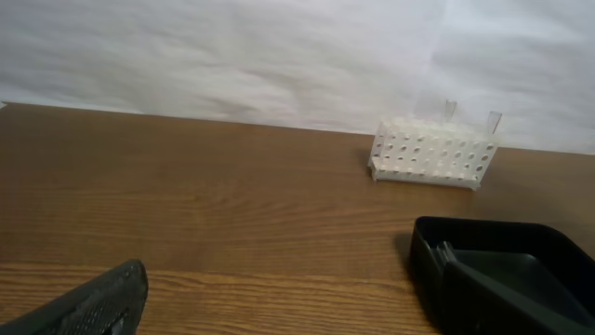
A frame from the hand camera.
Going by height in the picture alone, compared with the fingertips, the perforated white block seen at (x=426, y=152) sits higher.
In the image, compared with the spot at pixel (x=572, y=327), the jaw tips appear higher.
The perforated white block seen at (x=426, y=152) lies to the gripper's right.
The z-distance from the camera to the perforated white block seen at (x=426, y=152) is 46.7cm.
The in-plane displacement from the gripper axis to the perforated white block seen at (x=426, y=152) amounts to 19.9cm right and 11.0cm down.
